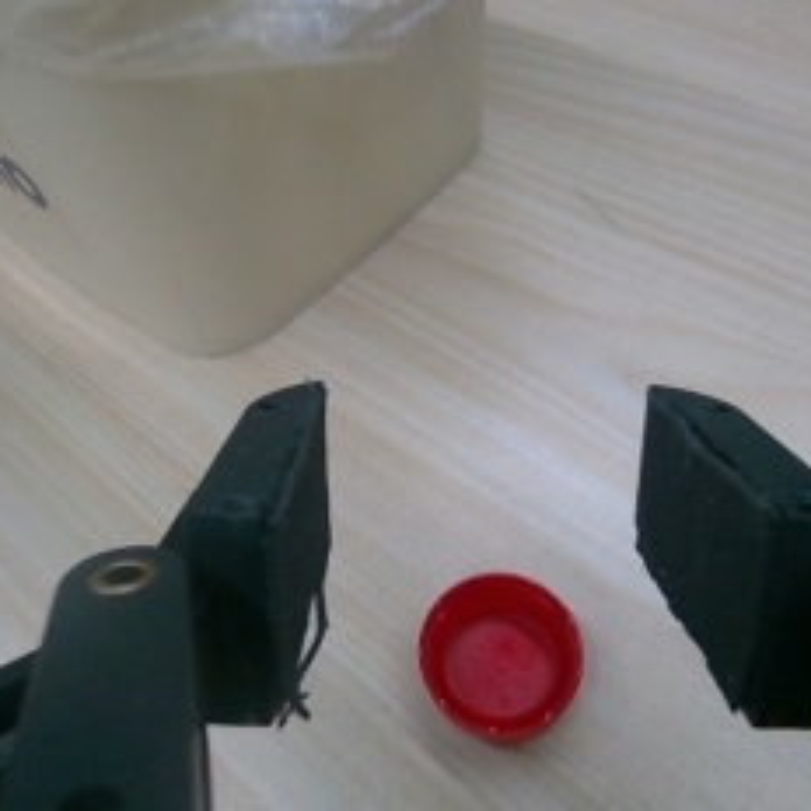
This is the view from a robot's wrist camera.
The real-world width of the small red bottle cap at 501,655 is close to 1.3 inches.
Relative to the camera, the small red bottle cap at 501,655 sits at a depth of 6.3 inches.
